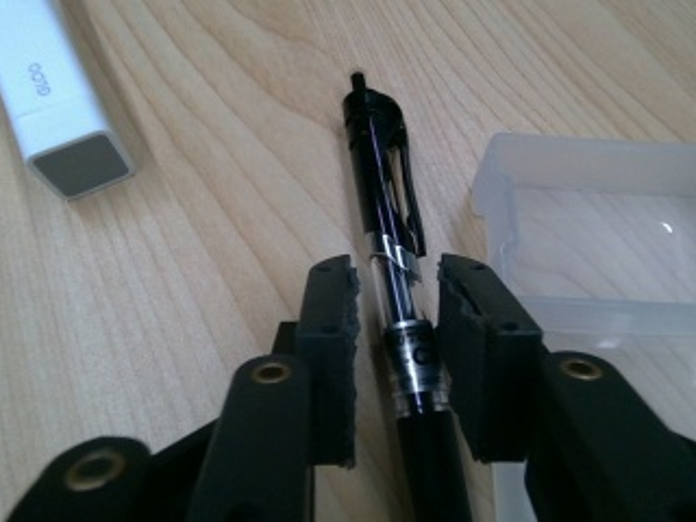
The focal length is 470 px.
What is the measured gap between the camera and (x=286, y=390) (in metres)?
0.06

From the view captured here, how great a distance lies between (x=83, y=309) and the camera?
4.42 inches

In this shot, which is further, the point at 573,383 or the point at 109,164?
the point at 109,164

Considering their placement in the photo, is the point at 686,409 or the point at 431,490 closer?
the point at 431,490

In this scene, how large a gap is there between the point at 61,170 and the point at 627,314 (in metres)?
0.14

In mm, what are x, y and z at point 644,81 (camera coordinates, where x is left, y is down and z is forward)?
(-95, -57, 148)

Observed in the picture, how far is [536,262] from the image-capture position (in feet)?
0.40

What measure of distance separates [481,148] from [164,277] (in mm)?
93

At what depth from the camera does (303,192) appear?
0.13 meters

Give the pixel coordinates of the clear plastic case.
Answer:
(647, 218)

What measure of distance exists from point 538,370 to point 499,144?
0.274ft

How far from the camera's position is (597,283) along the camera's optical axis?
12.0 centimetres

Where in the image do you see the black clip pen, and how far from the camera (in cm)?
(388, 205), 9.8 cm

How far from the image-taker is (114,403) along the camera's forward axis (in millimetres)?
104

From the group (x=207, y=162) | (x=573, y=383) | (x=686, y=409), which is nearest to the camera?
(x=573, y=383)

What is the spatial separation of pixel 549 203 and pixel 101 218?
0.12 metres

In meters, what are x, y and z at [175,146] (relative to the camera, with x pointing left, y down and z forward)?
(0.048, -0.032, 0.131)

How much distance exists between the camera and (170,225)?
0.12 metres

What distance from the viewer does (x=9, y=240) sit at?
0.12 metres
